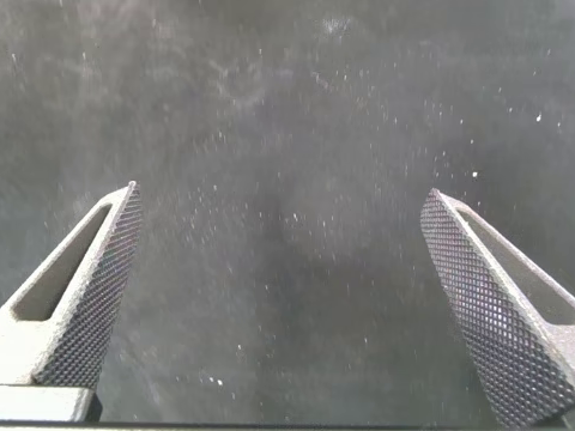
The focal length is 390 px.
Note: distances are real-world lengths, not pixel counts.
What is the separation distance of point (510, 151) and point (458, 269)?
0.16 meters

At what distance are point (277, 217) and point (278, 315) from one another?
52 millimetres

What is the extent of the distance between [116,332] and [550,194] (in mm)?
244

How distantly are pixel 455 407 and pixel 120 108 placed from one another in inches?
9.45

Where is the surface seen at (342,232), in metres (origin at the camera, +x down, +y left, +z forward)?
(0.009, -0.029, 0.211)

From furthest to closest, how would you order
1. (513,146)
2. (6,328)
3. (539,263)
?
(513,146) > (539,263) > (6,328)

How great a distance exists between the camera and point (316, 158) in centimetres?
22.6

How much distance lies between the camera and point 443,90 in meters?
0.25

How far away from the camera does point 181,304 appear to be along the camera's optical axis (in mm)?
191

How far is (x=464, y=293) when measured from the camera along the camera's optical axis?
0.11m

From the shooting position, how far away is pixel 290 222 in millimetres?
211

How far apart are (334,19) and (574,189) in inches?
6.94

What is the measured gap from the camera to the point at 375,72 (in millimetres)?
251

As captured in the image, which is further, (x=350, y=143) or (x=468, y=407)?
(x=350, y=143)

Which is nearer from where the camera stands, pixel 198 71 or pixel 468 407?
pixel 468 407

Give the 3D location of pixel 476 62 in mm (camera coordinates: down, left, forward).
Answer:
(-97, -119, 258)

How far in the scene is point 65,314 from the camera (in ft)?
0.26

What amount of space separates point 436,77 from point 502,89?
4.0 cm

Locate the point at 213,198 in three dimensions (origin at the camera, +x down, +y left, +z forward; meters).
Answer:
(-0.010, 0.041, 0.212)

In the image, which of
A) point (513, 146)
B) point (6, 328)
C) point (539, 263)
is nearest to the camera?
point (6, 328)

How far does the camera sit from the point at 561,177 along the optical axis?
0.23 metres

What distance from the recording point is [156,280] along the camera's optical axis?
19.4 centimetres

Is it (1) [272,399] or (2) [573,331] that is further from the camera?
(1) [272,399]
